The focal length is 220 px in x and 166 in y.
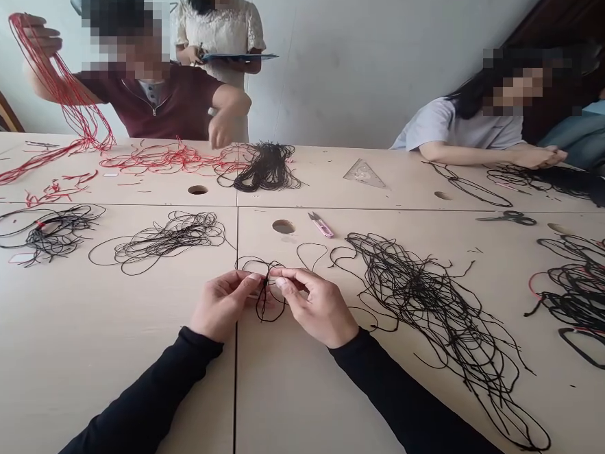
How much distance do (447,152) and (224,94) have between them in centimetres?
86.9

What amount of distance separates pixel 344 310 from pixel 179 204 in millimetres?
432

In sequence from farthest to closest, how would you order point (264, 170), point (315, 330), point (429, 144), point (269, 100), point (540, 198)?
point (269, 100), point (429, 144), point (540, 198), point (264, 170), point (315, 330)

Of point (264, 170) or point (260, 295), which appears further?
point (264, 170)

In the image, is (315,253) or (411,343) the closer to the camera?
(411,343)

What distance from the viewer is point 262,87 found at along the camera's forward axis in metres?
1.435

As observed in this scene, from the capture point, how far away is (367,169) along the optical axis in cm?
79.1

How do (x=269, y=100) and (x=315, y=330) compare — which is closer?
(x=315, y=330)

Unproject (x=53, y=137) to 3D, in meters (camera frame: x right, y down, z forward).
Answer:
(-0.850, -0.406, 0.568)

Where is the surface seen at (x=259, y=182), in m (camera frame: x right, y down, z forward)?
(-0.124, -0.168, 0.592)

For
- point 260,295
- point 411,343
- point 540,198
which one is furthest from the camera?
point 540,198

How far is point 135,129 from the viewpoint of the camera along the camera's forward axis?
721mm

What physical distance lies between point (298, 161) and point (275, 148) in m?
0.152

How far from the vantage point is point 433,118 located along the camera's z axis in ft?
3.151

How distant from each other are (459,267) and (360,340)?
334 mm

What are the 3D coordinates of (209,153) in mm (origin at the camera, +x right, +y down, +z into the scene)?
(-320, -334, 685)

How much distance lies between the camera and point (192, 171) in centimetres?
58.4

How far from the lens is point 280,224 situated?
0.475m

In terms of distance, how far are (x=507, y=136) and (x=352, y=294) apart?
128.5 centimetres

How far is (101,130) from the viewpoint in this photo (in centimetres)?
55.4

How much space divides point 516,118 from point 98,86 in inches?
65.15

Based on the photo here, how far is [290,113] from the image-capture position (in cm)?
160.4

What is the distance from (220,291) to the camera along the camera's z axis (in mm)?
266
